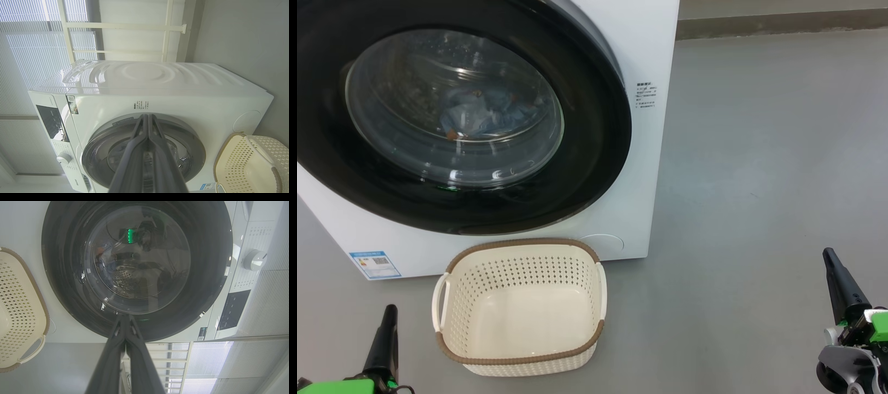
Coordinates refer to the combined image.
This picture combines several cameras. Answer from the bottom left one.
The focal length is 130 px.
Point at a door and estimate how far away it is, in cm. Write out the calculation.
Pixel: (59, 254)
Opposite edges: (46, 271), (224, 271)
Size in pixels = 224 − 46 = 178 px
True size ≈ 45.0 cm
Distance = focal length × true size ÷ size in pixels = 130 × 45.0 ÷ 178 = 32.9 cm
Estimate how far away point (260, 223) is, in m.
0.288
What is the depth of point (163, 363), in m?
1.587
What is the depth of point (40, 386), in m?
0.561
